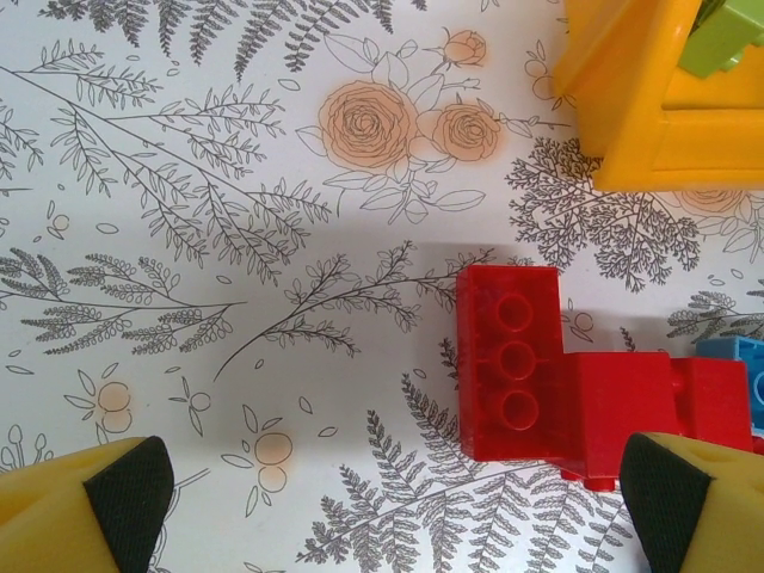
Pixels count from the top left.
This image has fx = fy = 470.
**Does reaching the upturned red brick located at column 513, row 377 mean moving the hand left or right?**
Right.

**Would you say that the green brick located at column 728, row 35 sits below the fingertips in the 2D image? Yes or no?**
No.

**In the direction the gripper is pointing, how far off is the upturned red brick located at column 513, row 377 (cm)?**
5.5 centimetres.

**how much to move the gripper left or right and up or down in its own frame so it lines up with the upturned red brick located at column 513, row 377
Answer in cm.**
Right 4.0 centimetres, then down 2.2 centimetres.

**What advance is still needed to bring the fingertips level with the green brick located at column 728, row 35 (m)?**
0.142 metres.

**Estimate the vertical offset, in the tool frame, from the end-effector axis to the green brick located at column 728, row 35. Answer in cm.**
Up 8.2 centimetres.

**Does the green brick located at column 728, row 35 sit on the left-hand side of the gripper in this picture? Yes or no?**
No.

